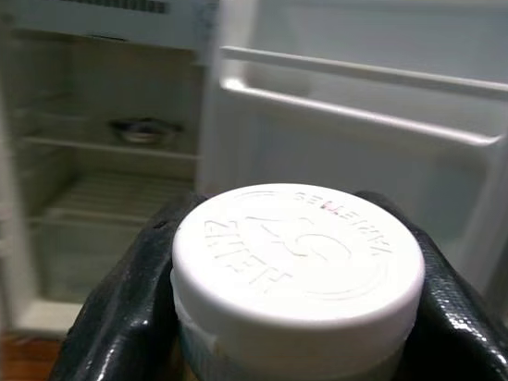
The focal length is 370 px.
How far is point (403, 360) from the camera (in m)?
0.063
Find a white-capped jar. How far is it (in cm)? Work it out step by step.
Location: (297, 278)
Opposite edges: (175, 299), (418, 299)
Size in pixels = 418 - 175 = 243 px
True size ~ 3.8 cm
Distance = focal length * true size / size in pixels = 370 * 3.8 / 243 = 5.8 cm
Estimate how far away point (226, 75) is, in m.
0.476
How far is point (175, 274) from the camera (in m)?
0.060
